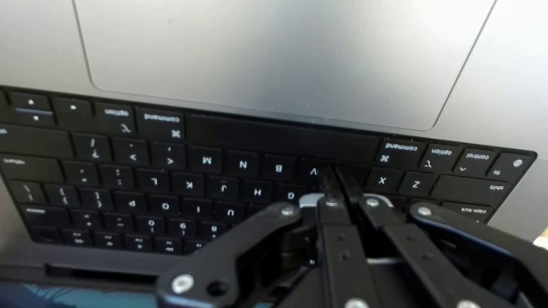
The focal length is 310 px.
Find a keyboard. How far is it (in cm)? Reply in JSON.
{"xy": [135, 176], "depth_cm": 17.1}
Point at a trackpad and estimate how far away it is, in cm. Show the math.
Pixel: (352, 60)
Edge pixels: (88, 65), (462, 65)
Span in the image = 462 - 88 = 374 px
Actual span: about 16.0 cm
Depth = focal length * actual span / span in the image = 310 * 16.0 / 374 = 13.3 cm
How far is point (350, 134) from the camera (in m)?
0.155
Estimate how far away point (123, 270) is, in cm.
22.0
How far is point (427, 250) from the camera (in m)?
0.092
